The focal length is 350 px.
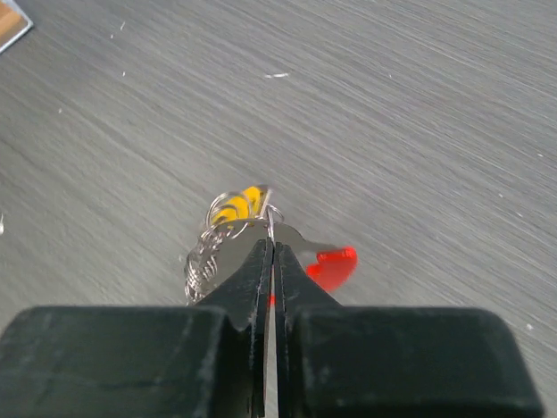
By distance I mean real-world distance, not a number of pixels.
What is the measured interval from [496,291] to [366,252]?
4.15 inches

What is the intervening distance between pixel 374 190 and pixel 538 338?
0.17m

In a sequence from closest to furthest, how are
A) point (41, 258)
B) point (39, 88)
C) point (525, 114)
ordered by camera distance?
point (41, 258), point (525, 114), point (39, 88)

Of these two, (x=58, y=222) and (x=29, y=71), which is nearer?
(x=58, y=222)

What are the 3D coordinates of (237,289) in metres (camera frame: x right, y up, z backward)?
(-0.011, -0.021, -0.092)

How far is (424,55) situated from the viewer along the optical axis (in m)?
0.35

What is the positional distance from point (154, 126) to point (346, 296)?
23.7cm

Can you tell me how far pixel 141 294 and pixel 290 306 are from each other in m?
0.24

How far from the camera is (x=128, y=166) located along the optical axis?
323 millimetres

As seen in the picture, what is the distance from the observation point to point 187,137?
331 mm

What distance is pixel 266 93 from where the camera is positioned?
13.59 inches

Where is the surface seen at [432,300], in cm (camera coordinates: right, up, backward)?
(12.1, -7.2, -27.3)

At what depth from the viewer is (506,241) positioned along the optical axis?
28.6 centimetres

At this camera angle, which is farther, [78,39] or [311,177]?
[78,39]

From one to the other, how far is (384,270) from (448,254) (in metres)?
0.06

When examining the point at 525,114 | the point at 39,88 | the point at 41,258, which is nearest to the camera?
the point at 41,258

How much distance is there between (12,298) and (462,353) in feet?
1.15

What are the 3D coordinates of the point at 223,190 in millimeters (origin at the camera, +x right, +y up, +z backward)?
(-49, 16, -312)

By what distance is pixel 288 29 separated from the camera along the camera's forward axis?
37.2cm

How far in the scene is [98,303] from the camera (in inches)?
11.08

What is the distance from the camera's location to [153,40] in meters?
0.37

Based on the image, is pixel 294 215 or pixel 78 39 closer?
pixel 294 215

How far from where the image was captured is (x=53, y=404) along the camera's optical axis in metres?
0.03
